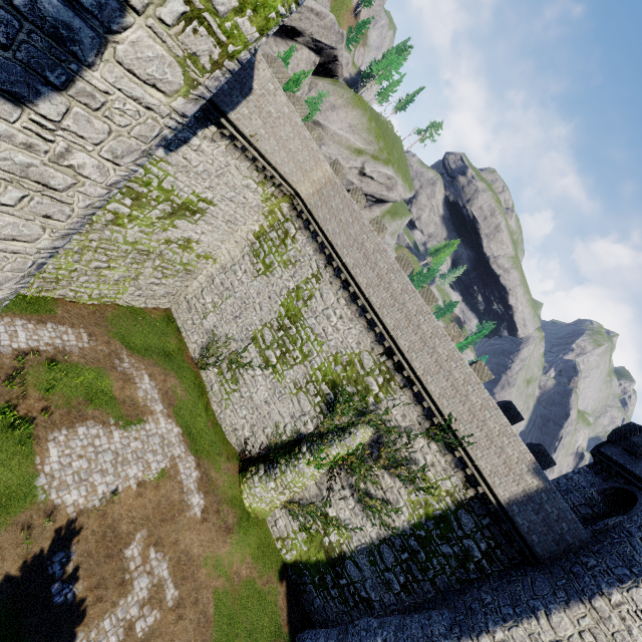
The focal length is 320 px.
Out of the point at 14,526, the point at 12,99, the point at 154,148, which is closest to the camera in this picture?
the point at 12,99

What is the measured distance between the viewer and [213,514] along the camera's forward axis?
18047mm

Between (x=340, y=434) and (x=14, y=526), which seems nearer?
(x=14, y=526)

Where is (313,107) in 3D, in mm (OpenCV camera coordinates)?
(-595, -16851, 25375)

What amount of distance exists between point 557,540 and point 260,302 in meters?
20.9

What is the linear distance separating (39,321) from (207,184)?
1075cm

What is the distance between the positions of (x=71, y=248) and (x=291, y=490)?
18.0 meters

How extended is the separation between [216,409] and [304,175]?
16614 mm

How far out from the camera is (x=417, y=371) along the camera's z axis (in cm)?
1816

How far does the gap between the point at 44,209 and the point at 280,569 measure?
75.3ft

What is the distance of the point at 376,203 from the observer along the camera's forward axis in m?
67.1

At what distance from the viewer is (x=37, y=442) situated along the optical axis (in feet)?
43.1

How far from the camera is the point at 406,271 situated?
2291 cm

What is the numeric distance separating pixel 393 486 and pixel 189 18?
816 inches

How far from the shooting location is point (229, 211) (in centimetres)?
2023

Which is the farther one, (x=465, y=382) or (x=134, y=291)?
(x=134, y=291)

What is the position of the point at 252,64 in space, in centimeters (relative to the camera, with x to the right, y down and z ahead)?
(-274, -1023, 1281)

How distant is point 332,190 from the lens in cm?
2058

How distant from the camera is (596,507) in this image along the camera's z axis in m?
18.2

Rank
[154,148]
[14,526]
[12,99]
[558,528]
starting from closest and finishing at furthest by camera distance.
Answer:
[12,99], [154,148], [14,526], [558,528]

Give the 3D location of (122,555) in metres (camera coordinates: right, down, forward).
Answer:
(-8.54, 10.10, 13.84)

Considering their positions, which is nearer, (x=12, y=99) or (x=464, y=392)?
(x=12, y=99)

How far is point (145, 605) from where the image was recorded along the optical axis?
13.6 m
